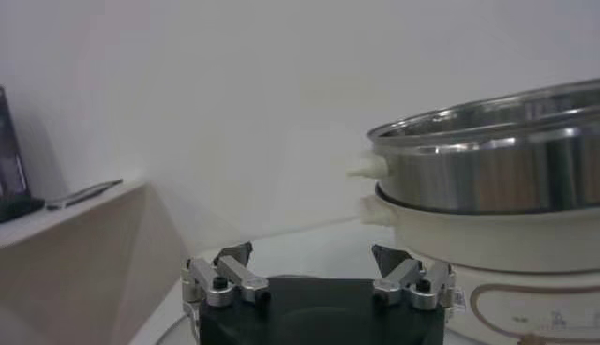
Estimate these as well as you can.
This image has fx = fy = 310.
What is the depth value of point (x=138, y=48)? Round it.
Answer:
About 0.69 m.
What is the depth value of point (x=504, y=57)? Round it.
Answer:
About 0.66 m.
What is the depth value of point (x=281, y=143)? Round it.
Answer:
About 0.71 m.
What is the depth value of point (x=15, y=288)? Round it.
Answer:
About 0.80 m.
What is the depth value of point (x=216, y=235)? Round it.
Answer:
About 0.76 m.
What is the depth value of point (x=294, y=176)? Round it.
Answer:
About 0.73 m.
